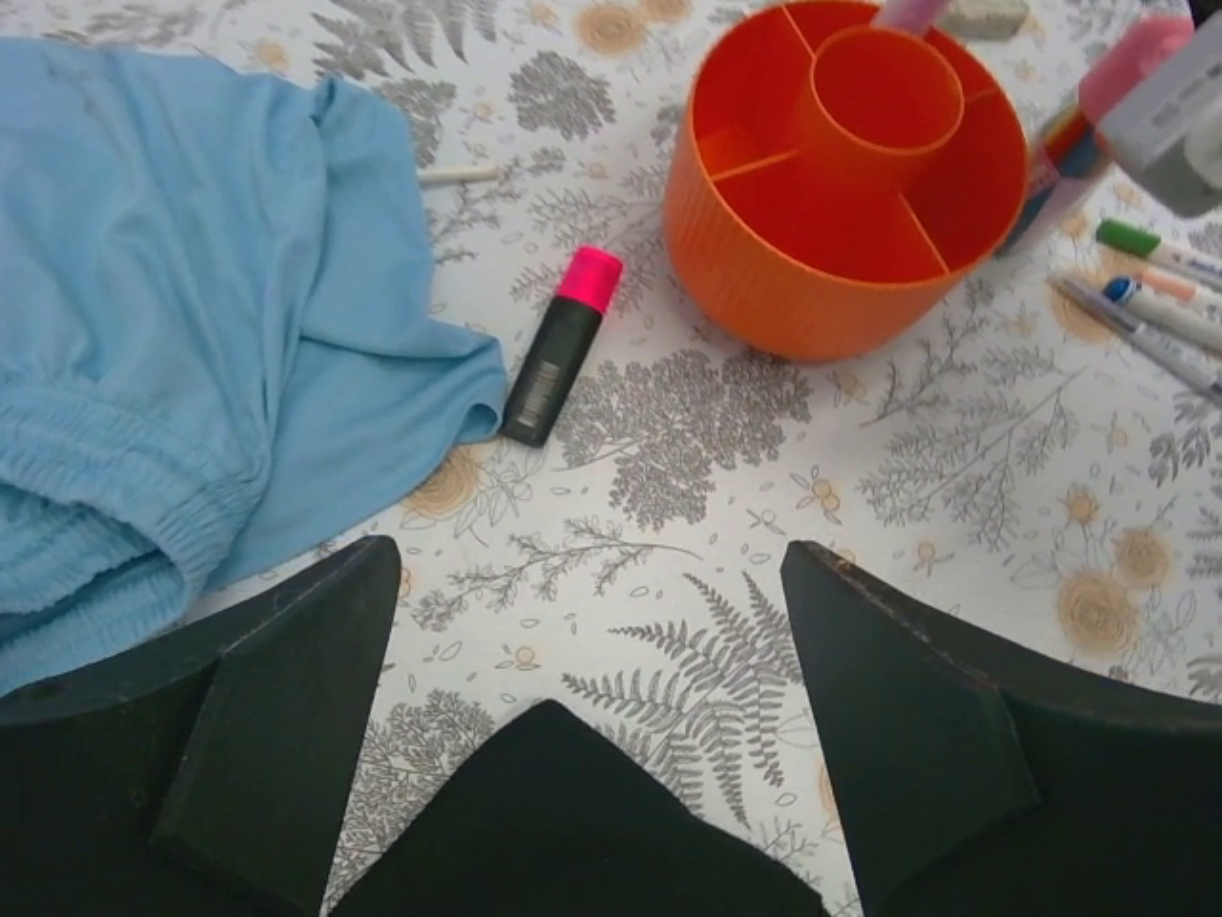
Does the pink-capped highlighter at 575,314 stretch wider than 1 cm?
yes
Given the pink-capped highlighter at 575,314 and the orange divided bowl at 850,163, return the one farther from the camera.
Looks like the pink-capped highlighter.
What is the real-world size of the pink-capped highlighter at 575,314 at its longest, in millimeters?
105 mm or so.
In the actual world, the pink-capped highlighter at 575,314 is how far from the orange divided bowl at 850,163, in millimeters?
They're about 138 mm apart.
